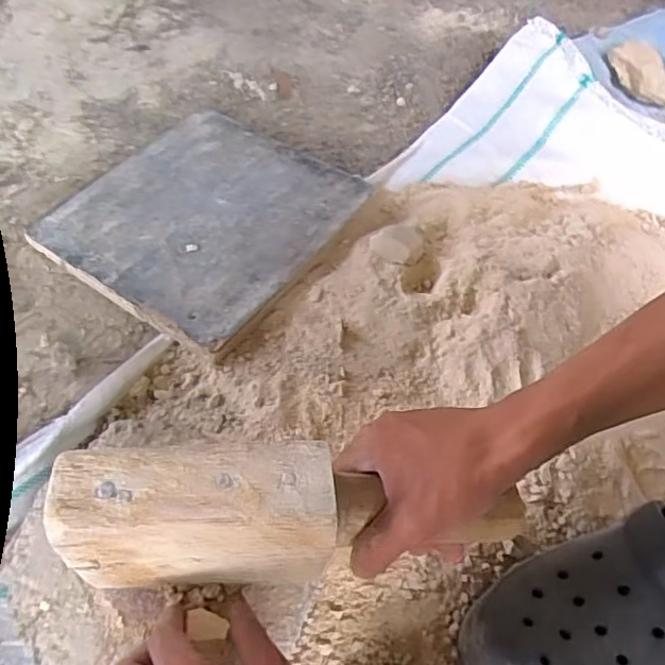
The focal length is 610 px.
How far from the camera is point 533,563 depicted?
41.4cm

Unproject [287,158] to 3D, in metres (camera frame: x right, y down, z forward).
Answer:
(-0.046, -0.177, 0.624)

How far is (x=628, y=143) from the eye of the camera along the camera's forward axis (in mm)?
665

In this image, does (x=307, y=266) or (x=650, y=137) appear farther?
(x=650, y=137)

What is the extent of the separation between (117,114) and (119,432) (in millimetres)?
399

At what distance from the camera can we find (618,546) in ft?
1.324

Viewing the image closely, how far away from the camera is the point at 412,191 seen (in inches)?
24.98

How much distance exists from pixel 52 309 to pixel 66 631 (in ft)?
0.939

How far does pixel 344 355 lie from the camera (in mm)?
506

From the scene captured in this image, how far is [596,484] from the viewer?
1.540 ft

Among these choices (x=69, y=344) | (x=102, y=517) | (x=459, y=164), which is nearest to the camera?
(x=102, y=517)

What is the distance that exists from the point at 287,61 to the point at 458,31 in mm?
234

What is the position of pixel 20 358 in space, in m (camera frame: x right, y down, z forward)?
(-0.268, 0.022, 0.527)

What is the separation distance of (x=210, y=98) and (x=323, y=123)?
0.134 m

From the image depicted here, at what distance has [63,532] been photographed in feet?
0.951

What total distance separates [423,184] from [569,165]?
0.169 meters

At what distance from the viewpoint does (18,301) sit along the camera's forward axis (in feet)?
1.813

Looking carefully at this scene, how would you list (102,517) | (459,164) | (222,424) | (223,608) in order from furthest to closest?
(459,164), (222,424), (223,608), (102,517)

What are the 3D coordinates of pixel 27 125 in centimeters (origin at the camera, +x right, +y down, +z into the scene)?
(-31.8, -21.5, 63.8)

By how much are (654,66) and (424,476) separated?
673 mm

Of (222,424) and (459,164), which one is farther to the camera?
(459,164)

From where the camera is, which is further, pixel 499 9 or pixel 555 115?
pixel 499 9

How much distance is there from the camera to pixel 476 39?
78.8 cm
